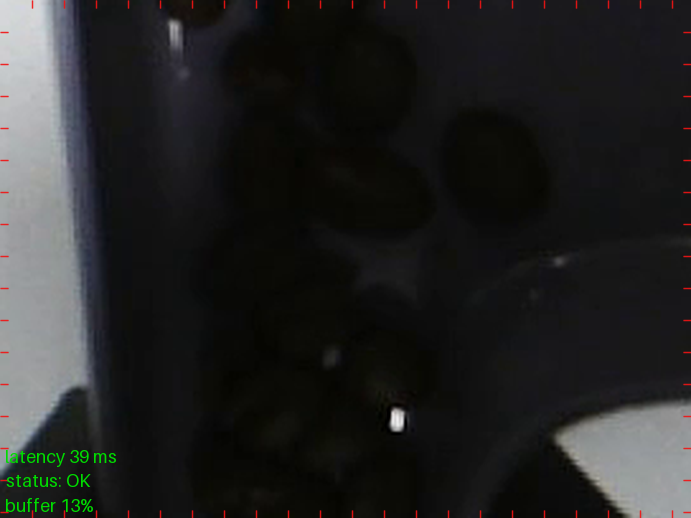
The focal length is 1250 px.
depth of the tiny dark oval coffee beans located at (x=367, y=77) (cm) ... 10.9
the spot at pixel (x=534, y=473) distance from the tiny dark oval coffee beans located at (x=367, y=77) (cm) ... 3.6
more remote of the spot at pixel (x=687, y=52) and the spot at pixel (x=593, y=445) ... spot at pixel (x=593, y=445)
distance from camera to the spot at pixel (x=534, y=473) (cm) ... 10.2
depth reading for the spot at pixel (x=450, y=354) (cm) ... 12.1
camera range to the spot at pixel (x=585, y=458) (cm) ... 13.6
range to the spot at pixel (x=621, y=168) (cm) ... 11.7
